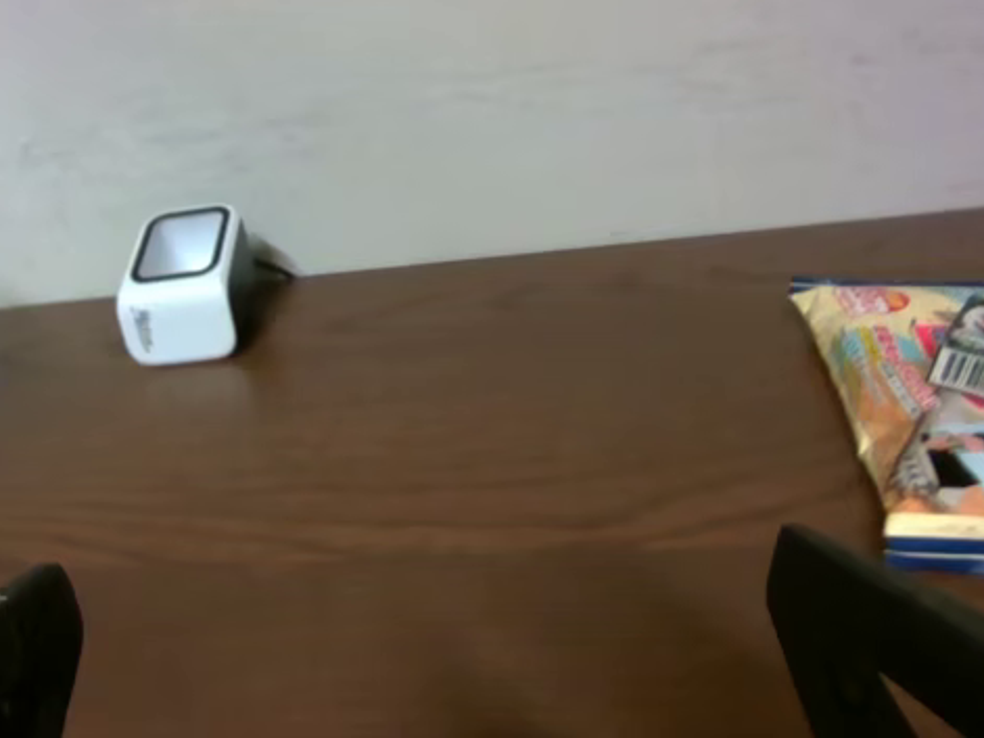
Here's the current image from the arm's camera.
Measured along the approach axis, the fingertips are short of the white barcode scanner by 15.7 in.
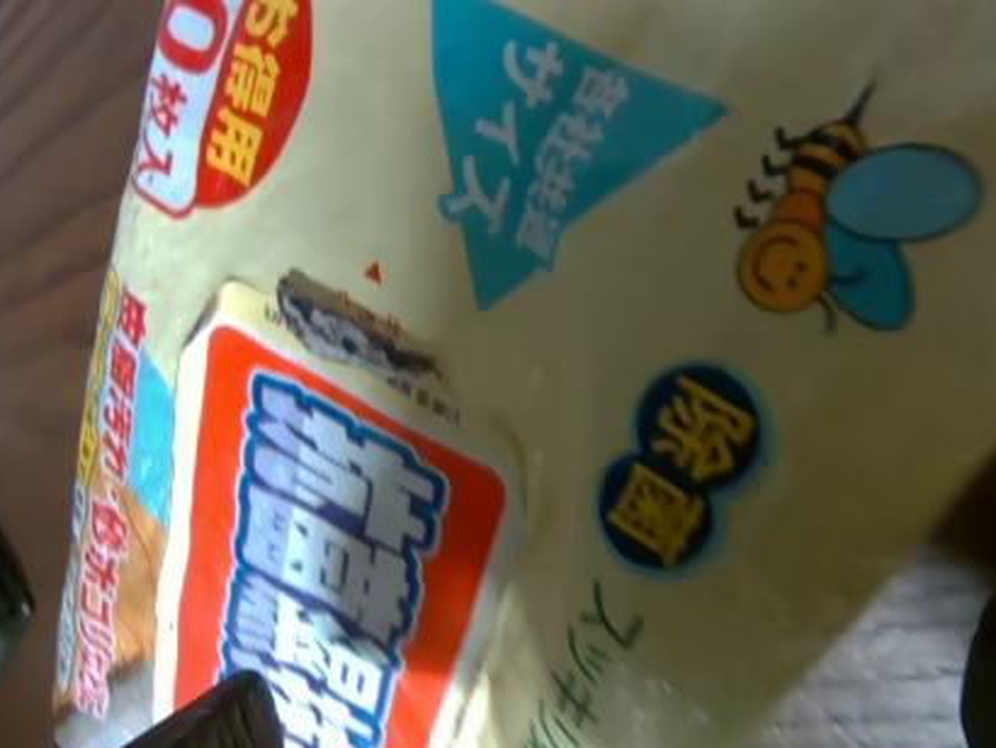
Measured along the approach axis, the fingertips are short of the packet at (747, 231) by 0.9 in.
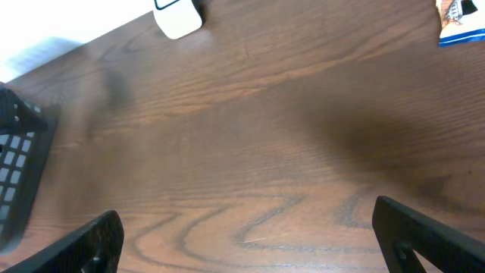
Measured along the approach axis, the fingertips are short of the snack packet by 10.1 in.
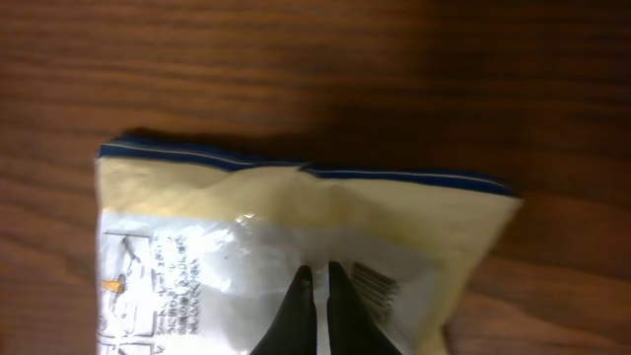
Measured along the approach axis, the fingertips are short of the bag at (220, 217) by 0.7 in.
